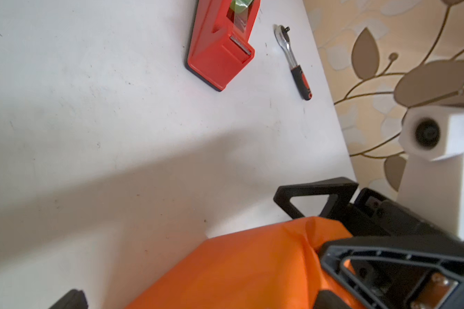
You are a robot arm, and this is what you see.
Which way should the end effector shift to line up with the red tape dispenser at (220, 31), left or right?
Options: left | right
right
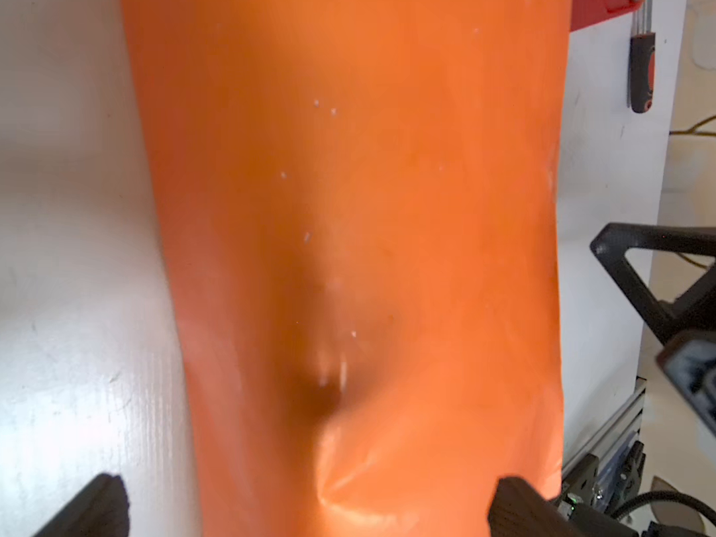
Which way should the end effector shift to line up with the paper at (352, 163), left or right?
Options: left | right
right
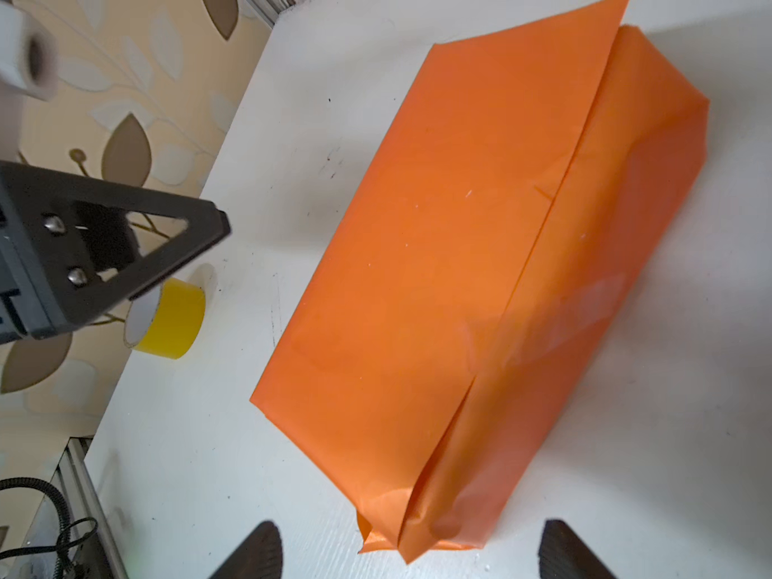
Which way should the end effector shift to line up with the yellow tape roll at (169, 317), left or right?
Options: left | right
left
